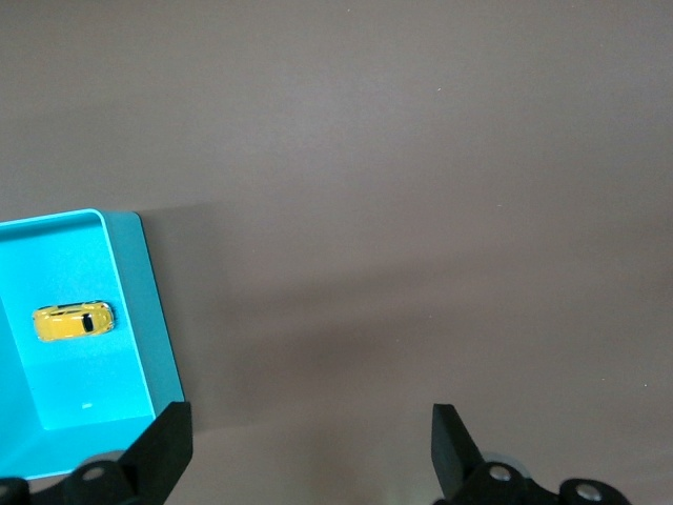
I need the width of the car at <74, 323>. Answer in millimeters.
47
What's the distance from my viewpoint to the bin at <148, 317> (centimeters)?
53.7
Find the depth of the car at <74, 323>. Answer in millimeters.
547
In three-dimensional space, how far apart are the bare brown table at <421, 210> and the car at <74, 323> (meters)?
0.495
